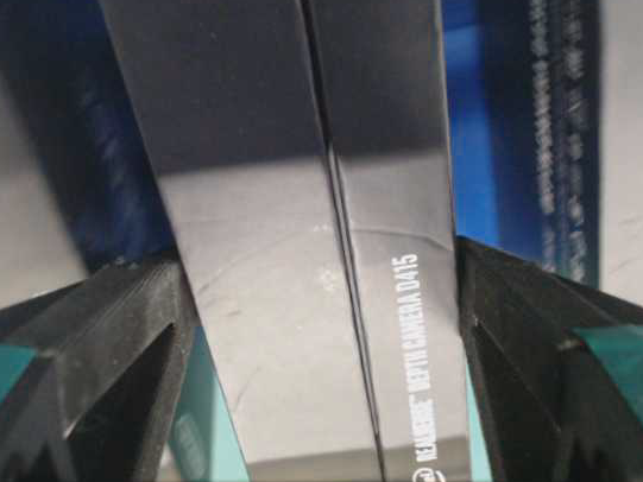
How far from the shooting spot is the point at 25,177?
0.445 feet

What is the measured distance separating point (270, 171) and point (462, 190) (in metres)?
0.127

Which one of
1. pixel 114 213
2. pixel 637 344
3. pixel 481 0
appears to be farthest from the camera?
pixel 481 0

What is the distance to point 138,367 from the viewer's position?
0.141 metres

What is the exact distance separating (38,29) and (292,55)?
0.197 ft

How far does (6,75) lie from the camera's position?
13.1cm

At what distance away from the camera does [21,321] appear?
0.115 m

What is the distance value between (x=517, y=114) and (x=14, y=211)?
0.124m

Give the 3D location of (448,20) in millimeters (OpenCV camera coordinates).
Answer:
(37, -64, 220)

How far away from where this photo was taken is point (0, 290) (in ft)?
0.482

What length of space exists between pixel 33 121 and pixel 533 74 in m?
0.109

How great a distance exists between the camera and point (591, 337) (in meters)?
0.101

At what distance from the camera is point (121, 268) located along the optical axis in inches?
5.66

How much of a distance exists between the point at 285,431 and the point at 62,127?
79 mm

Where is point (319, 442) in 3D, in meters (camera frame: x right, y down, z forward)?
(-0.001, 0.044, 0.165)

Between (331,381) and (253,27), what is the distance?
0.074m

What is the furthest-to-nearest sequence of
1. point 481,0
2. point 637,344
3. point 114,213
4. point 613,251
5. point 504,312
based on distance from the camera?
1. point 481,0
2. point 114,213
3. point 613,251
4. point 504,312
5. point 637,344

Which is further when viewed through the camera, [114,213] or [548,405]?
[114,213]

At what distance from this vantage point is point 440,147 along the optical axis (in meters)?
0.131

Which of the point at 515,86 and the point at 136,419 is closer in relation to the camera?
the point at 136,419

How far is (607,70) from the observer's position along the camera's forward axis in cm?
13.4

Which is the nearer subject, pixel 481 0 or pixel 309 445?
pixel 309 445

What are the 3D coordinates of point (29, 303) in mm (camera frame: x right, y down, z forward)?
(-48, 10, 125)
